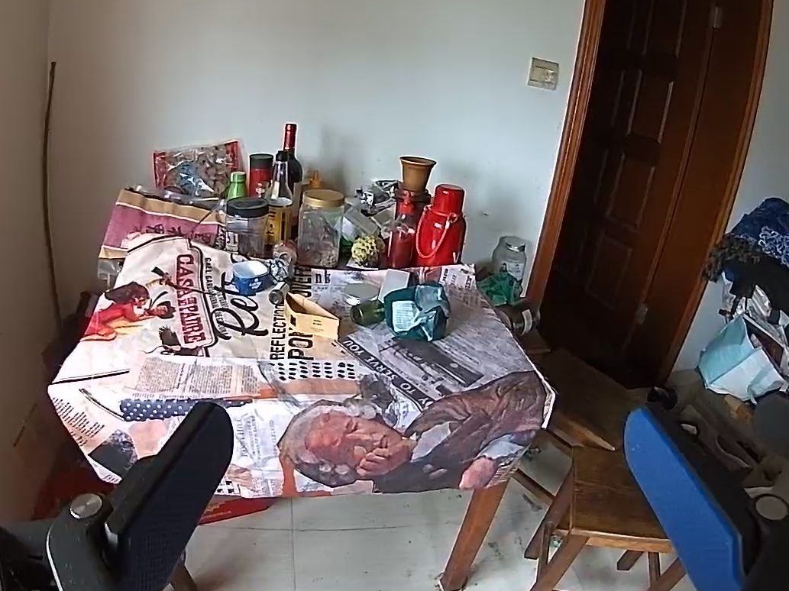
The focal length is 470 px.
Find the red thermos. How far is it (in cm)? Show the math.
Location: (441, 237)
Edges: (440, 184), (440, 265)
Size in the image = 265 - 184 = 81 px
Actual size: about 17.5 cm
Depth = focal length * actual size / size in the image = 470 * 17.5 / 81 = 101.5 cm
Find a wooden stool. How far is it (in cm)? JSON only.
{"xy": [602, 515], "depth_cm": 80.5}
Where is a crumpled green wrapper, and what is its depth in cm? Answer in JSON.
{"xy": [421, 309], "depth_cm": 80.1}
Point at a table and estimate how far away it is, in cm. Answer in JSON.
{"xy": [244, 385], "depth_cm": 62.1}
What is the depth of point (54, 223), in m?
1.059
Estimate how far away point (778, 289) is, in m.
1.369
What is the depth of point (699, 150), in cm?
169.1
